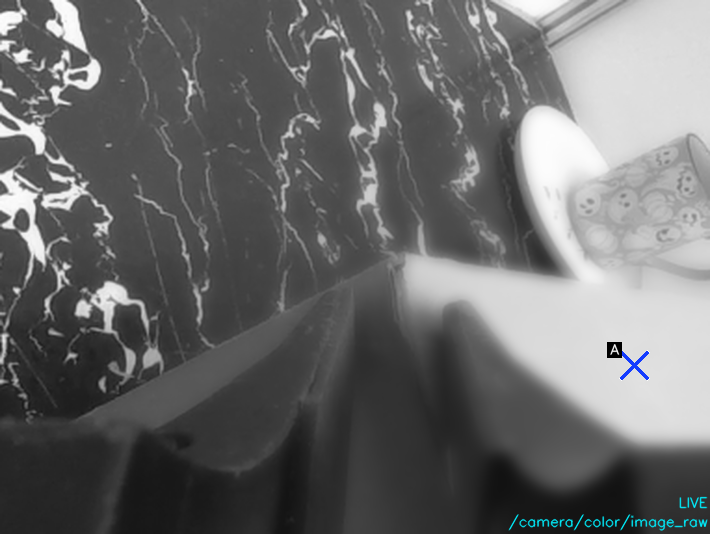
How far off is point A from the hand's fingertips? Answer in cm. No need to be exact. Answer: 10 cm
